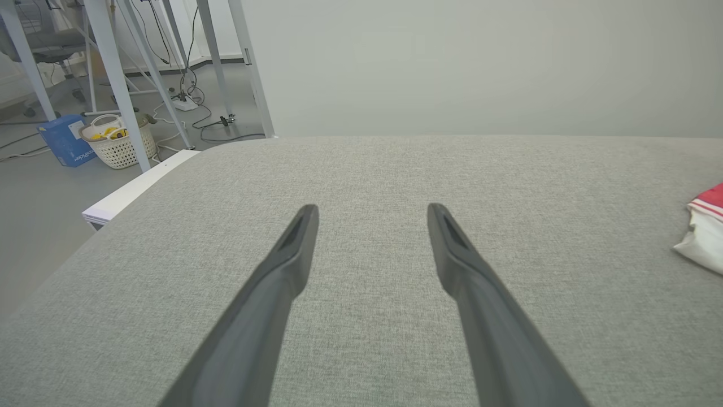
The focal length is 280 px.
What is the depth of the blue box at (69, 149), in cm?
117.4
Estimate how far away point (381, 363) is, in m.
0.165
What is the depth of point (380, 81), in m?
0.601
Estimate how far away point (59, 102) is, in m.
1.773
